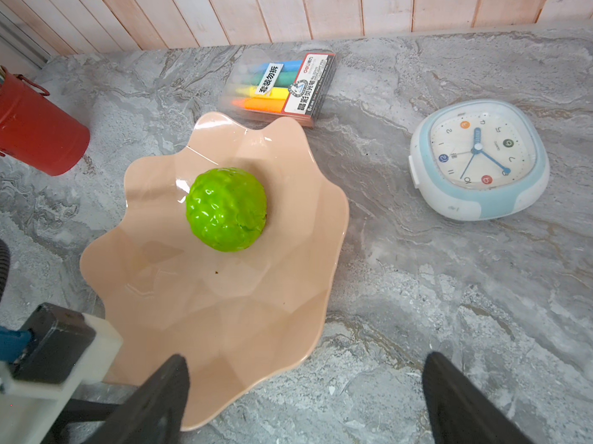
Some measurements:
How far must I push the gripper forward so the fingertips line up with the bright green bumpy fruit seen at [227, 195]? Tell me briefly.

Still 15.9 centimeters.

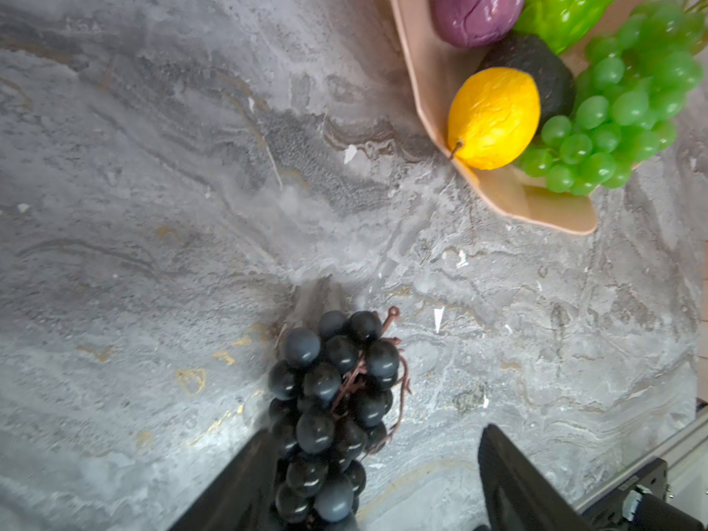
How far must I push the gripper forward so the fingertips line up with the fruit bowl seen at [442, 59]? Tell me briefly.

Still 19.1 centimeters.

